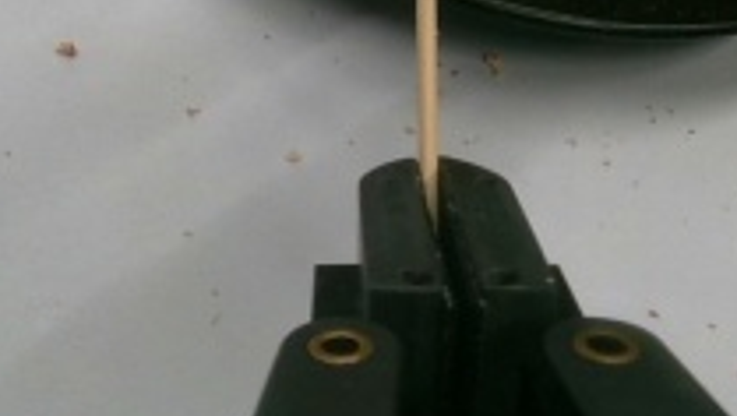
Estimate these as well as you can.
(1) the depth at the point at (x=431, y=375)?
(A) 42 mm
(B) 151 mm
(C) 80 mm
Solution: (C) 80 mm
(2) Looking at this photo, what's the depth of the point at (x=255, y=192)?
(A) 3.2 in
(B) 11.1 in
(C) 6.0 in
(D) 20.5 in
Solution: (C) 6.0 in
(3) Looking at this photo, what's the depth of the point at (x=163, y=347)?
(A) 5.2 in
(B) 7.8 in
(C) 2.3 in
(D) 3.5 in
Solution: (A) 5.2 in
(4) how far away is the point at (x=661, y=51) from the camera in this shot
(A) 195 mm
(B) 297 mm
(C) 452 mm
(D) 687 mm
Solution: (A) 195 mm
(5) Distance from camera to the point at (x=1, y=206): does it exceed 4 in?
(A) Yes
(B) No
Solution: (A) Yes
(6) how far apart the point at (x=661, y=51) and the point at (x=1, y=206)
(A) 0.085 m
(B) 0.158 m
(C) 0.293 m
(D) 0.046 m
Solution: (B) 0.158 m
